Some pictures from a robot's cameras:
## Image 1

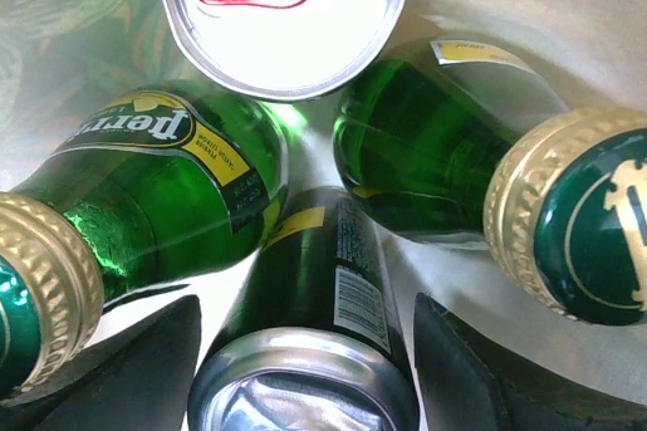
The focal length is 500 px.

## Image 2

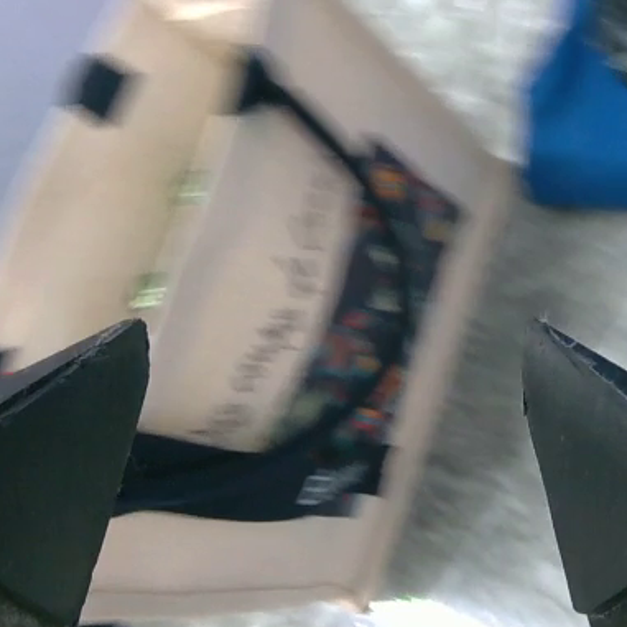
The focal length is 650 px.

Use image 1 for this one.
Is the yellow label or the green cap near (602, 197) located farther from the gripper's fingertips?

the green cap

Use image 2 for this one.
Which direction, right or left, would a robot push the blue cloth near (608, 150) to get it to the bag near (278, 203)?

left

